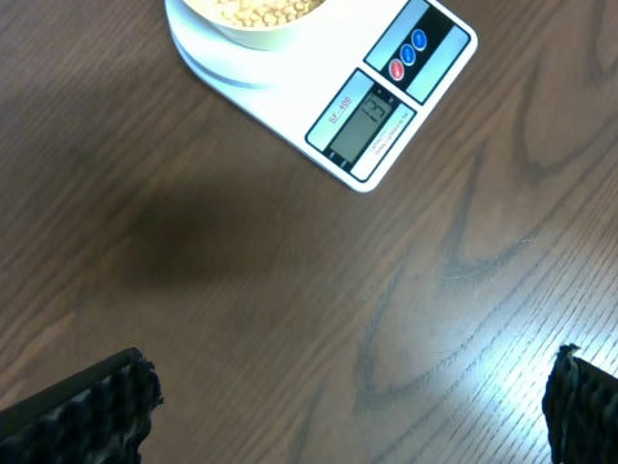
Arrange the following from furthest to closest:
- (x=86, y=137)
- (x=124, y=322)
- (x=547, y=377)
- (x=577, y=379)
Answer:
1. (x=86, y=137)
2. (x=124, y=322)
3. (x=547, y=377)
4. (x=577, y=379)

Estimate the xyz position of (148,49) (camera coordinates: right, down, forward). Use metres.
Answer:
(-0.127, -0.146, 0.349)

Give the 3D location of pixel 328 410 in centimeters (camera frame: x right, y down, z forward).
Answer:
(1.5, 12.8, 30.0)

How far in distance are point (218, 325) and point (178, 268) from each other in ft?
0.17

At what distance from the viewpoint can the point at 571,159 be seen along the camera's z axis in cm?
29.8

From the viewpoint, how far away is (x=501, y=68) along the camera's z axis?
31.2 centimetres

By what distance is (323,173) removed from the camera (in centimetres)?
32.0

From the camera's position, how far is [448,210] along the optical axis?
30.5 centimetres

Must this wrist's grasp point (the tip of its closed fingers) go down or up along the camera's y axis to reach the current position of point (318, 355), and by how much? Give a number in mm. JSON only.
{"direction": "down", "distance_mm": 56}

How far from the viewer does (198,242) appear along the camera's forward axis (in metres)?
0.33

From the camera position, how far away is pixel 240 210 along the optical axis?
32.4cm

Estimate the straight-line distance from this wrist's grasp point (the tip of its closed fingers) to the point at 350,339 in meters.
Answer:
0.21

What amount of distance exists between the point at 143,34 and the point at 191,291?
211 millimetres

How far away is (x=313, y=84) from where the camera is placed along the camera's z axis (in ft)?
1.00

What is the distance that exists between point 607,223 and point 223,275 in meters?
0.29

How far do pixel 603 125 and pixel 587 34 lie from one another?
0.08 metres

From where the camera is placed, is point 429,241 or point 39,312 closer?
point 429,241

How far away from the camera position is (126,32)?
0.35 meters

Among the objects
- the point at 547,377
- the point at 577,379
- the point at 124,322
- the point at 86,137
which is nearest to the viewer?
the point at 577,379

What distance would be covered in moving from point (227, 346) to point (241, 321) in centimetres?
2.0

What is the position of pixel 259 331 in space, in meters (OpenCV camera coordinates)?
(-0.035, 0.073, 0.312)

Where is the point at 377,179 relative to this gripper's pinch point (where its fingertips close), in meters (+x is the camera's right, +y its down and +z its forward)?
(0.041, -0.071, 0.205)

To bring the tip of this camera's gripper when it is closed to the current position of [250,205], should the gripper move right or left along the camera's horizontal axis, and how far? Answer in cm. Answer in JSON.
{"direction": "left", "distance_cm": 5.3}

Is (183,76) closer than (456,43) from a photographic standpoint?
No

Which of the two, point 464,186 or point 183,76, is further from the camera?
point 183,76

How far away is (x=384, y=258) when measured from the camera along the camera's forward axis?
0.31 meters

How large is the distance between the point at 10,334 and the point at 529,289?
387 millimetres
